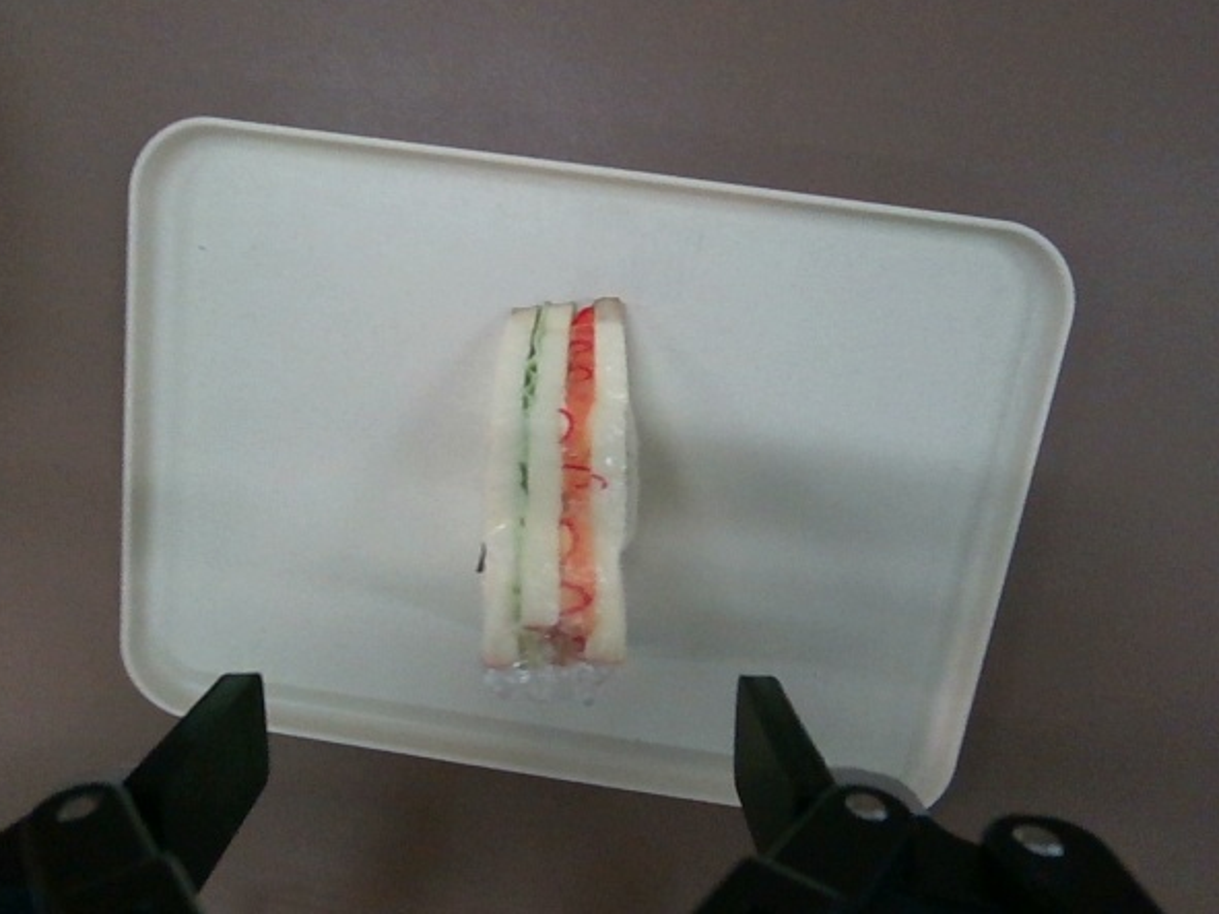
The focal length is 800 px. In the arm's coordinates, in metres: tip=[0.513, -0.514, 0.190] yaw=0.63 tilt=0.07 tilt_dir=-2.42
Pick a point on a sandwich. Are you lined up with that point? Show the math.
Sandwich: at (566, 483)
Going straight down, the gripper lands at: (556, 517)
Offset right in the image ≈ 0.004 m
Offset up in the image ≈ 0.011 m
Image right, in the arm's axes = (cos(yaw), sin(yaw)) = (cos(0.63), sin(0.63)) = (0.808, 0.589)
Image up, in the arm's axes = (-sin(yaw), cos(yaw)) = (-0.589, 0.808)
Move = offset right × image right + offset up × image up = 0.004 × (0.808, 0.589) + 0.011 × (-0.589, 0.808) = (-0.003, 0.011) m
Target = tip + move = (0.513, -0.514) + (-0.003, 0.011) = (0.510, -0.503) m
Distance to move = √((-0.003)² + 0.011²) = 0.011 m
Lined up (within 0.02 m)? 0.011 < 0.02, so yes
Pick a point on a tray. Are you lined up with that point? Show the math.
Tray: at (316, 318)
Going straight down, the gripper lands at: (556, 517)
Offset right in the image ≈ -0.105 m
Offset up in the image ≈ 0.069 m
Image right, in the arm's axes = (cos(yaw), sin(yaw)) = (cos(0.63), sin(0.63)) = (0.808, 0.589)
Image up, in the arm's axes = (-sin(yaw), cos(yaw)) = (-0.589, 0.808)
Move = offset right × image right + offset up × image up = -0.105 × (0.808, 0.589) + 0.069 × (-0.589, 0.808) = (-0.125, -0.006) m
Target = tip + move = (0.513, -0.514) + (-0.125, -0.006) = (0.388, -0.520) m
Distance to move = √((-0.125)² + (-0.006)²) = 0.125 m
Lined up (within 0.02 m)? 0.125 ≥ 0.02, so no
